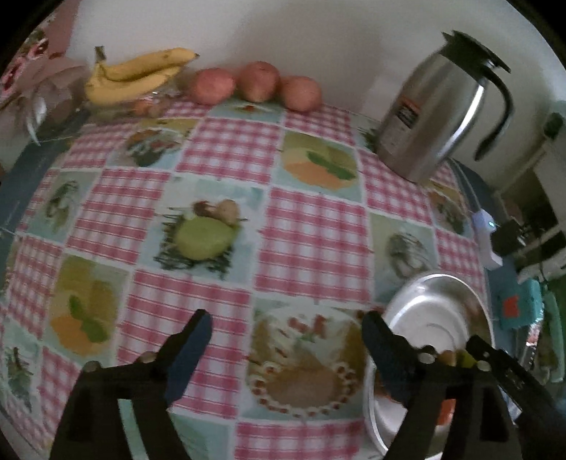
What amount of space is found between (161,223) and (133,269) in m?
0.057

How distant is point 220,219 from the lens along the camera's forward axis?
21.0 cm

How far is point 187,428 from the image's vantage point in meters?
0.122

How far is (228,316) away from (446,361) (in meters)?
0.245

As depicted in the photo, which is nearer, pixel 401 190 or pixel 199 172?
pixel 199 172

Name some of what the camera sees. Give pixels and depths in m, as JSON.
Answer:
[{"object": "steel thermos jug", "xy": [433, 112], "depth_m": 0.224}, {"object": "bowl", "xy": [426, 297], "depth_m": 0.217}]

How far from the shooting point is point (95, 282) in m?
0.167

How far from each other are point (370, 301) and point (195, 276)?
0.177 meters

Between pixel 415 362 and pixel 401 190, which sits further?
pixel 401 190

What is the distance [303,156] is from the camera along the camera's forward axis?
0.291 meters

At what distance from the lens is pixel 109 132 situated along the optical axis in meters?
0.269

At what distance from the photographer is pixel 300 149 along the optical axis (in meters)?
0.298

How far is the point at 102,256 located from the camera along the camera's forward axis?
0.182 meters

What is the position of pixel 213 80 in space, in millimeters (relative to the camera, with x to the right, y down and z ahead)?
(-112, -245, 289)

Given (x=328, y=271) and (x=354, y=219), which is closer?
(x=328, y=271)

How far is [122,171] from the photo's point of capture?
0.235m

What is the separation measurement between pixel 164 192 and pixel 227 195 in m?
0.077

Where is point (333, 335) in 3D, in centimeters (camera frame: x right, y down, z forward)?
(4.8, 9.8, 18.8)
